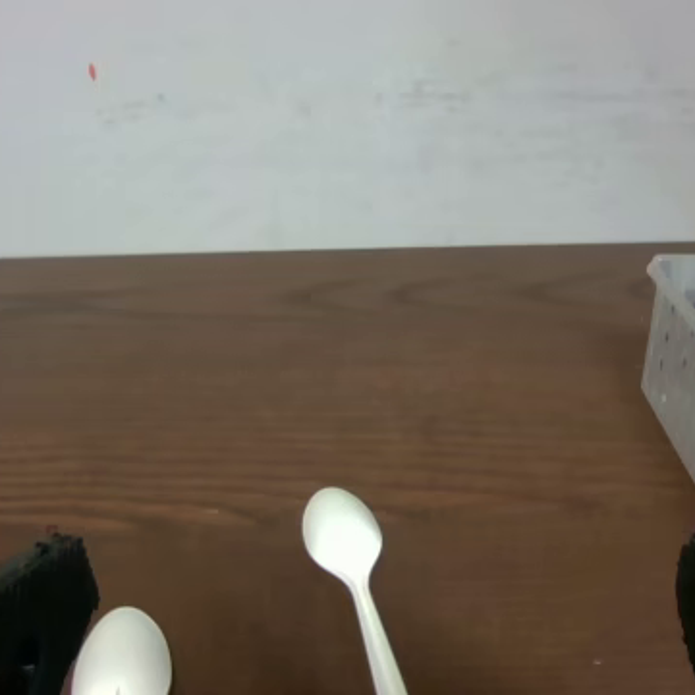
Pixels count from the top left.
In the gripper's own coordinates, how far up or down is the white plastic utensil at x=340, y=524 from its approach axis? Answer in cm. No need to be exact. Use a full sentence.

The gripper's vertical error to the white plastic utensil at x=340, y=524, expressed in its own frame, is 14 cm down.

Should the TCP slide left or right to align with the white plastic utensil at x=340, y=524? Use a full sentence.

Aligning the TCP with the white plastic utensil at x=340, y=524 requires a shift to the left.

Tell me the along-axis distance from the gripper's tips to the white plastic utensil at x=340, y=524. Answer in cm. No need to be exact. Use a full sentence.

To be level with the white plastic utensil at x=340, y=524, the gripper must still advance 17 cm.

